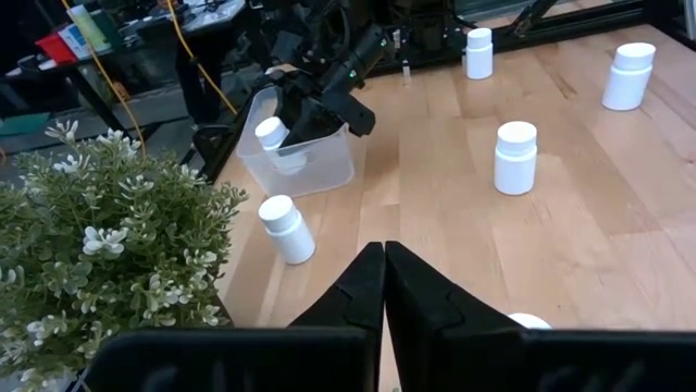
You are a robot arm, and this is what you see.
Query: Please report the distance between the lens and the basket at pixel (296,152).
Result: 0.422 meters
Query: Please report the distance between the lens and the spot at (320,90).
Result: 0.412 meters
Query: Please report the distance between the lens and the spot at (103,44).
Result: 2.006 meters
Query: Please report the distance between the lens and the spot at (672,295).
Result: 0.265 meters
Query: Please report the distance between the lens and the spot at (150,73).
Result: 2.967 meters
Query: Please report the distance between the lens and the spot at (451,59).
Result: 0.640 meters
